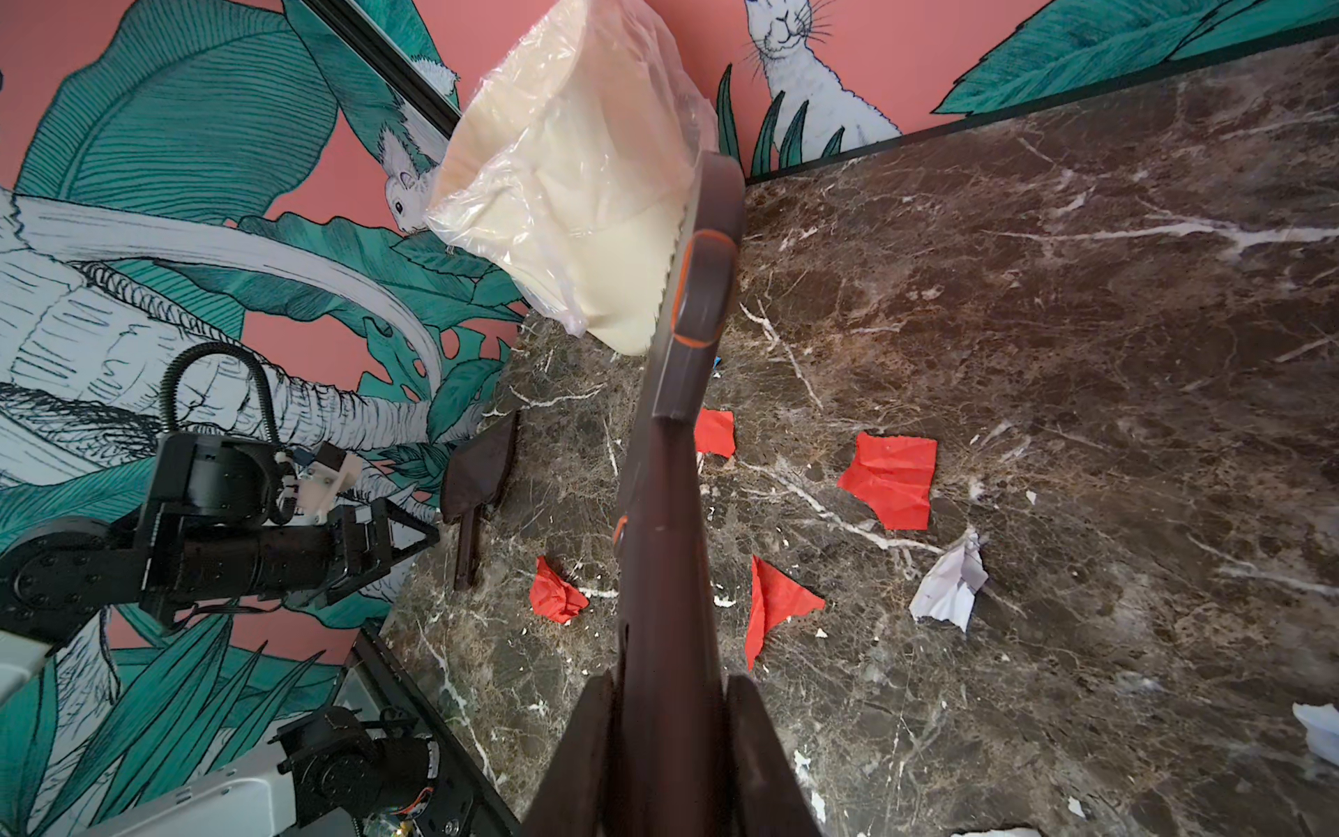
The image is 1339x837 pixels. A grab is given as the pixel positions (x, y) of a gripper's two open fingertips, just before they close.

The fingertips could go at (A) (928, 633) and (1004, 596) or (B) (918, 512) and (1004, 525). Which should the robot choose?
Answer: A

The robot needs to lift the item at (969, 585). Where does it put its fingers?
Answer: [[893, 577], [1012, 623]]

